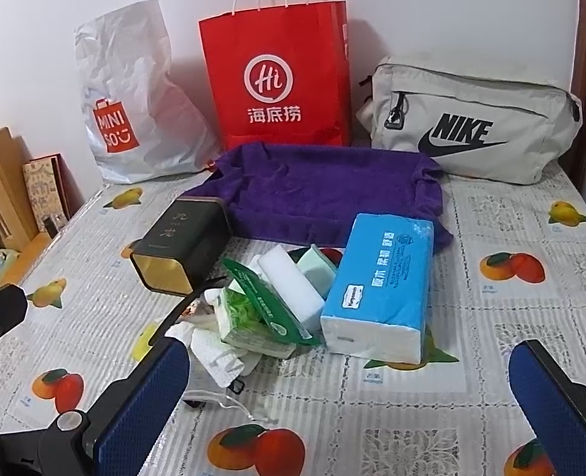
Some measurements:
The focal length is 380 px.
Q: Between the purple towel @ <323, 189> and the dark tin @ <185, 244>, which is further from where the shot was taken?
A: The purple towel.
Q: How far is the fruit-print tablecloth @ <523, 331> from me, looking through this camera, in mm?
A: 323 millimetres.
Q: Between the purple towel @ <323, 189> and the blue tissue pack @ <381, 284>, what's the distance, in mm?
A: 275 millimetres.
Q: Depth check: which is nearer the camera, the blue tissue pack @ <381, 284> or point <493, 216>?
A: The blue tissue pack @ <381, 284>.
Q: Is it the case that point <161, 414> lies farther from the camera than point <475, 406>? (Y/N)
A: N.
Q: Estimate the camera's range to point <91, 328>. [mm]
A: 413 millimetres.
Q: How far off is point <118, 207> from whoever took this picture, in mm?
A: 642 millimetres.
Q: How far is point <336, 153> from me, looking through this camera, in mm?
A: 621 millimetres.
